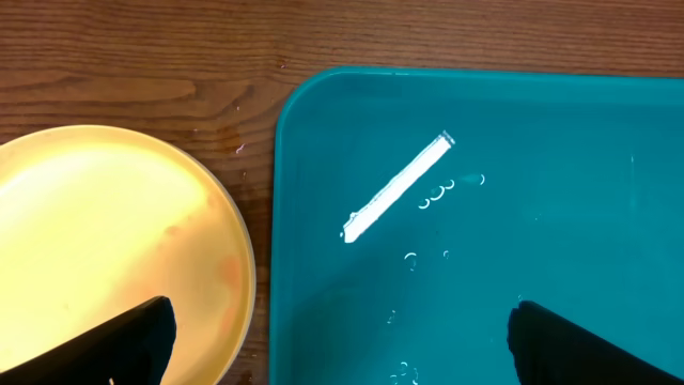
Along the gripper's pointing direction, the turquoise tray near (481, 186) lies ahead of the fingertips by 149 mm.
The left/right displacement of the turquoise tray near (481, 186) relative to the tool tip is 96 mm right.
To grasp the plate near (124, 230), the jaws have to slide left.
